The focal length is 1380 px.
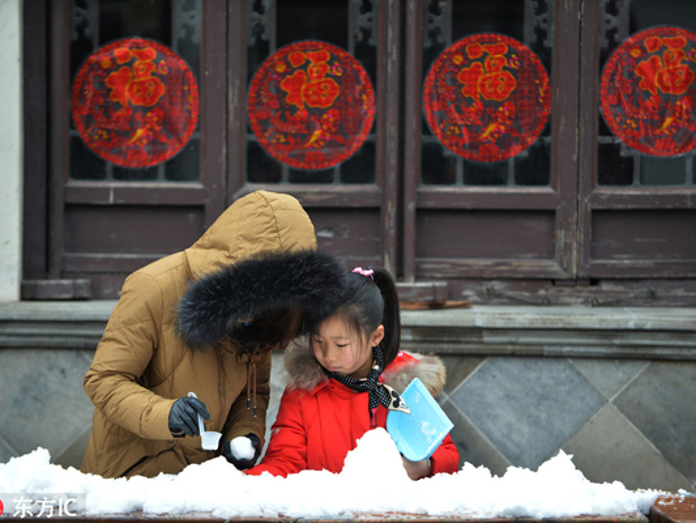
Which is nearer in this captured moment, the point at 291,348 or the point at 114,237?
the point at 291,348

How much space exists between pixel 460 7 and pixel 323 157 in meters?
1.30

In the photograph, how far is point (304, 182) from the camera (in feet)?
29.4

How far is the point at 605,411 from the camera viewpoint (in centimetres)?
809

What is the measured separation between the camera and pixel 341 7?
8.83m

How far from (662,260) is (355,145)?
2.10 meters

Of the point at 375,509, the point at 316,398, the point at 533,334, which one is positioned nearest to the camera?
the point at 375,509

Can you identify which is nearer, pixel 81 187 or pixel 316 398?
pixel 316 398

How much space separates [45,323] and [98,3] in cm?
214

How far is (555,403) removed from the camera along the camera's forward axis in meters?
8.14

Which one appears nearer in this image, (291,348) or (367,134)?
(291,348)

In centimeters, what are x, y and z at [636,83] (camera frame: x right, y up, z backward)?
(184, 114, -879)

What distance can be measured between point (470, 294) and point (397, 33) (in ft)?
5.69

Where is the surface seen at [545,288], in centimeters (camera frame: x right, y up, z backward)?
(127, -17, -891)

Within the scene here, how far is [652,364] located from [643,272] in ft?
2.87

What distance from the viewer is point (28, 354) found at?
8232mm

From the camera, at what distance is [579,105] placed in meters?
8.77

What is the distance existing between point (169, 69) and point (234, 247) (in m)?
4.76

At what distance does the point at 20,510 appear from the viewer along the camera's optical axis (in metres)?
3.68

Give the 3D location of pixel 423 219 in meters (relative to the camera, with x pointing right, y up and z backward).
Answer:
(0.49, 0.27, -8.94)

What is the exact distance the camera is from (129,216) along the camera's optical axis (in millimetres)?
8969

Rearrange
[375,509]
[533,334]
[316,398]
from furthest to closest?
[533,334]
[316,398]
[375,509]

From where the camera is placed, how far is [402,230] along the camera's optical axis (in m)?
8.88
